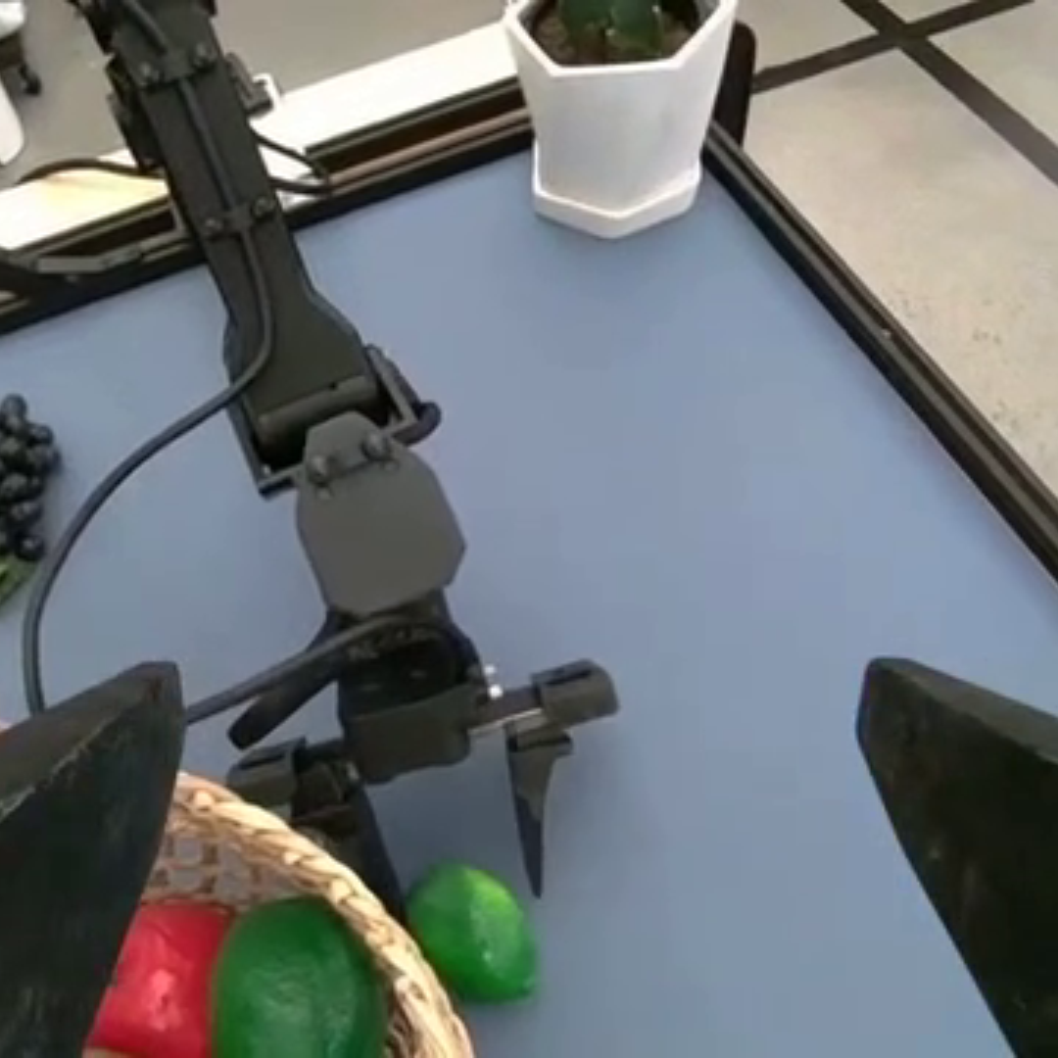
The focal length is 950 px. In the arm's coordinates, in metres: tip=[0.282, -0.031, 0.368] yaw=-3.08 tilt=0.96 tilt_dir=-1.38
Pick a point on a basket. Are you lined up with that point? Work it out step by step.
Basket: at (224, 827)
Going straight down, the gripper lands at: (599, 1044)
Gap right in the picture ~ -0.115 m
Gap up in the picture ~ 0.050 m
Picture right, in the arm's axes = (cos(yaw), sin(yaw)) = (cos(-3.08), sin(-3.08)) = (-0.998, -0.062)
Picture up, in the arm's axes = (-sin(yaw), cos(yaw)) = (0.062, -0.998)
Move = gap right * picture right + gap up * picture up = -0.115 * (-0.998, -0.062) + 0.050 * (0.062, -0.998) = (0.118, -0.043) m
New position = tip + move = (0.282, -0.031) + (0.118, -0.043) = (0.400, -0.074) m
Distance to move = sqrt(0.118**2 + (-0.043)**2) = 0.126 m
Lined up (within 0.02 m)? 0.126 >= 0.02, so no
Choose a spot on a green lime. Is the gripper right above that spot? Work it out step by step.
Green lime: at (471, 930)
Going straight down, the gripper lands at: (599, 1044)
Gap right in the picture ~ -0.050 m
Gap up in the picture ~ 0.041 m
Picture right, in the arm's axes = (cos(yaw), sin(yaw)) = (cos(-3.08), sin(-3.08)) = (-0.998, -0.062)
Picture up, in the arm's axes = (-sin(yaw), cos(yaw)) = (0.062, -0.998)
Move = gap right * picture right + gap up * picture up = -0.050 * (-0.998, -0.062) + 0.041 * (0.062, -0.998) = (0.052, -0.038) m
New position = tip + move = (0.282, -0.031) + (0.052, -0.038) = (0.334, -0.069) m
Distance to move = sqrt(0.052**2 + (-0.038)**2) = 0.064 m
Lined up (within 0.02 m)? 0.064 >= 0.02, so no
